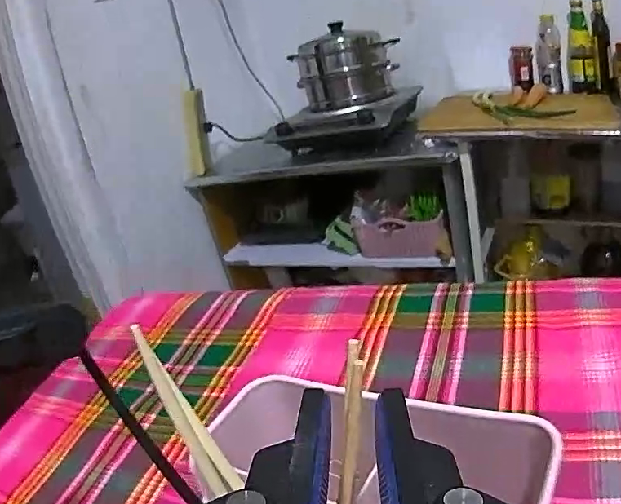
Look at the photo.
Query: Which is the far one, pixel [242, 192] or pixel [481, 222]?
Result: pixel [242, 192]
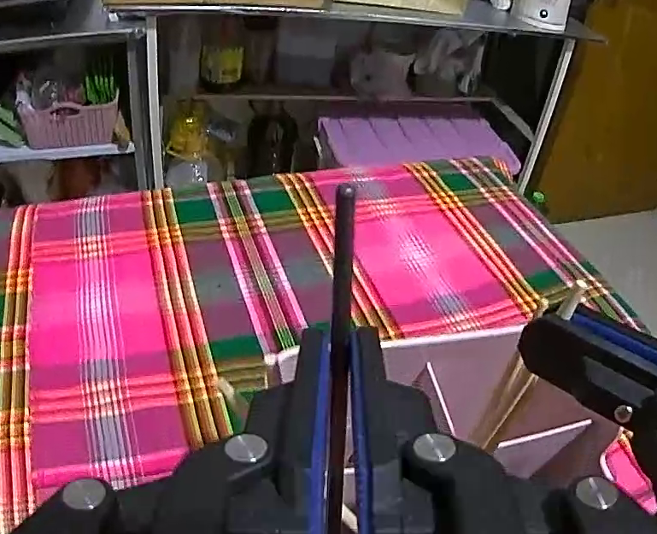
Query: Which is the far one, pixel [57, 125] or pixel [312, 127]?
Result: pixel [312, 127]
